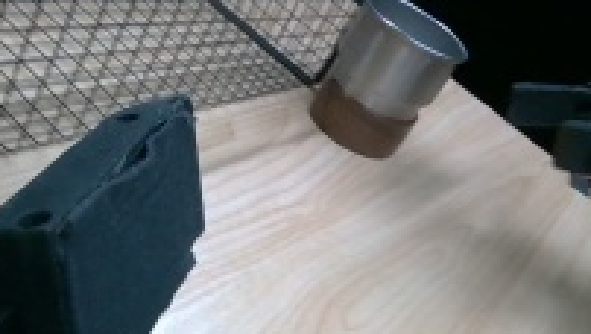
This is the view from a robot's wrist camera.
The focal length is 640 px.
### Depth estimate for pixel 138,320, please. Reply in plain English.
Seen from the camera, pixel 138,320 lies at a depth of 80 millimeters.

### What's the distance from my viewpoint to pixel 153,200? Reply in plain English.
Pixel 153,200 lies at roughly 82 millimeters from the camera.

### please estimate depth for pixel 71,212
Reply in plain English.
In camera coordinates, pixel 71,212 has a depth of 67 millimeters.

### How far off is pixel 320,206 from whoever took this picture? Reply in plain English.
The camera is separated from pixel 320,206 by 342 millimeters.

### Pixel 45,121 is how far from the camera? Reply in plain English.
The camera is separated from pixel 45,121 by 291 millimeters.

### nearer the camera? pixel 112,186 or pixel 144,13
Reply in plain English.
Weighing pixel 112,186 against pixel 144,13 for camera distance, the nearer is pixel 112,186.

### dist pixel 144,13 to pixel 45,121? Reply in plain English.
Between pixel 144,13 and pixel 45,121, the distance is 146 millimeters.

